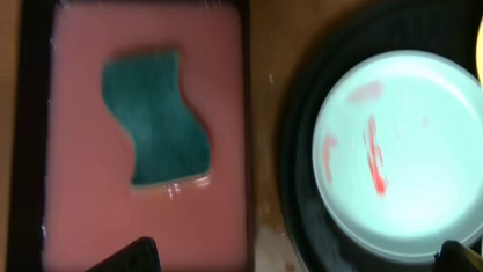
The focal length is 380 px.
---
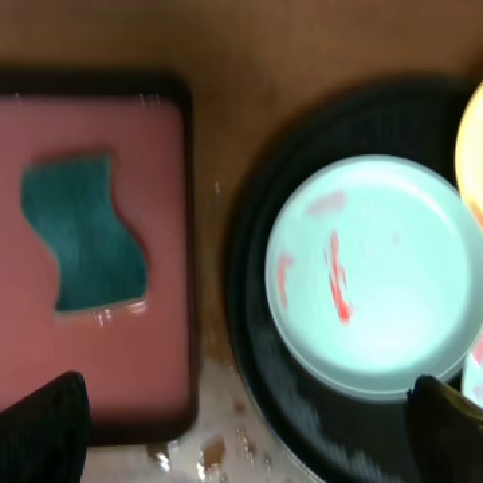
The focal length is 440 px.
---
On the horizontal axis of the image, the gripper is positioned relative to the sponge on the right.
